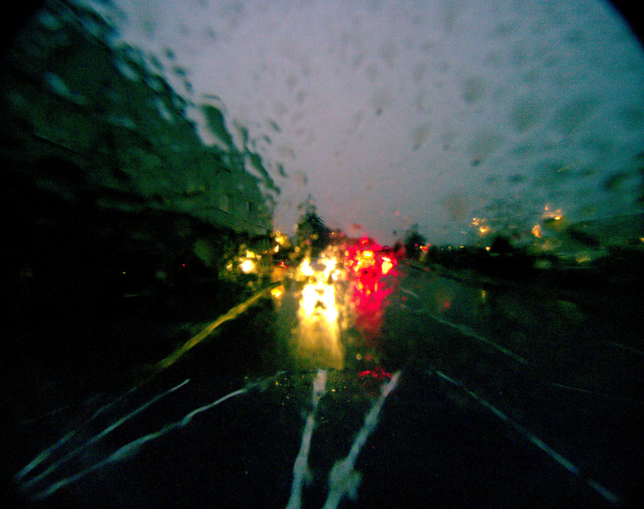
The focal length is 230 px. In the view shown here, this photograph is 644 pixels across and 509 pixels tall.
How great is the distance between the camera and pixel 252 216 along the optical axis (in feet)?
63.3

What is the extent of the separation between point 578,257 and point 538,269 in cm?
245

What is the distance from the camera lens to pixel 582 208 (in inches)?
277

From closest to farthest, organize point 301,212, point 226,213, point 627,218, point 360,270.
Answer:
point 627,218 < point 226,213 < point 360,270 < point 301,212

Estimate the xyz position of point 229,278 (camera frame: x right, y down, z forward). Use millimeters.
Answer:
(-6159, 1438, 14923)

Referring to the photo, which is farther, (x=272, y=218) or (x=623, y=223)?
(x=272, y=218)

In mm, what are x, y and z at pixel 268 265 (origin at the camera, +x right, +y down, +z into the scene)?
(-5735, 902, 23595)

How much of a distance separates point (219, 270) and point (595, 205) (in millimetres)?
17624

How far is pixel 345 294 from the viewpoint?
967cm

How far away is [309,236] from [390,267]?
19.9m

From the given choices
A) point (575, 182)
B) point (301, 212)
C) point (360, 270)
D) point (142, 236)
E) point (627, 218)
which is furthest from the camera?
point (301, 212)

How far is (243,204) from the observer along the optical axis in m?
17.6

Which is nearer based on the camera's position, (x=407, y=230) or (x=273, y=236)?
(x=273, y=236)

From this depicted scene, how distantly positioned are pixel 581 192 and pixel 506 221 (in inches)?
760

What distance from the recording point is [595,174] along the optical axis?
6674 mm

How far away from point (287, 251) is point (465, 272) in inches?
1698

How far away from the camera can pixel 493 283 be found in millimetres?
11615

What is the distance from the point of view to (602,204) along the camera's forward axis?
6633mm

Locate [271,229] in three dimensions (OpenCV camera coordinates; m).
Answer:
(-5.74, -3.04, 25.26)

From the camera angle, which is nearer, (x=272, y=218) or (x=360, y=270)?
(x=360, y=270)

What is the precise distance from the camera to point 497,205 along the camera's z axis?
79.9ft

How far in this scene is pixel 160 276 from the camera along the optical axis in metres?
6.37

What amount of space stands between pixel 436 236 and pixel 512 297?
3471 centimetres
